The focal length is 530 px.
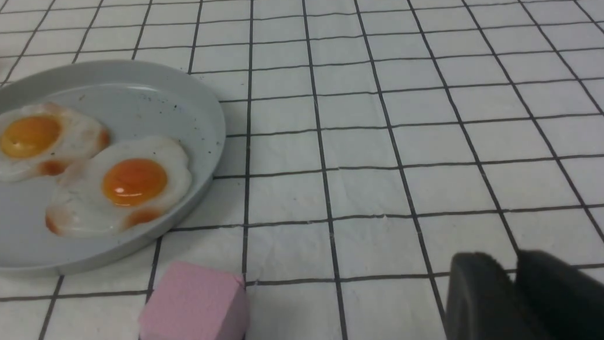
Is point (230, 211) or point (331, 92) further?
point (331, 92)

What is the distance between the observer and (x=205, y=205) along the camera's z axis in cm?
30.9

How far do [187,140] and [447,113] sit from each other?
0.18m

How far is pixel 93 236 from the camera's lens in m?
0.29

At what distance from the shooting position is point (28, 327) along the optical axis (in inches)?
10.10

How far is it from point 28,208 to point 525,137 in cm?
31.1

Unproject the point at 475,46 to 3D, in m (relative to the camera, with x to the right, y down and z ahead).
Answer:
(0.138, -0.099, 0.426)

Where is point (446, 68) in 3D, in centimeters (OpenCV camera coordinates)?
(11.0, -7.8, 40.5)

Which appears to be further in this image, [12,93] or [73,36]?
[73,36]

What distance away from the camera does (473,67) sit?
1.325 ft

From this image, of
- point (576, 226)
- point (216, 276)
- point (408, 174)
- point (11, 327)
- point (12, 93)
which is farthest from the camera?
point (12, 93)

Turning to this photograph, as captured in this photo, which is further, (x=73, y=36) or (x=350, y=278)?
(x=73, y=36)

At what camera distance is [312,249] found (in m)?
0.28

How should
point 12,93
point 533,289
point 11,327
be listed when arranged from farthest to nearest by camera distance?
1. point 12,93
2. point 11,327
3. point 533,289

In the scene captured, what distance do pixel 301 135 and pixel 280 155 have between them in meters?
0.02

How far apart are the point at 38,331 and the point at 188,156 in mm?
131

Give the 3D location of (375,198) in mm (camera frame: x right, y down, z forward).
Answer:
(43, 17, 311)

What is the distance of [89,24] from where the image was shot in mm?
468

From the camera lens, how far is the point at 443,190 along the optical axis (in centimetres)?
31.4

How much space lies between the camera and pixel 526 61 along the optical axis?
409 mm

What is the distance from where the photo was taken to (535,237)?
0.29 metres

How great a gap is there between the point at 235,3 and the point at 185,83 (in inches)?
5.81

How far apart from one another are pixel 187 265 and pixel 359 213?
0.11m
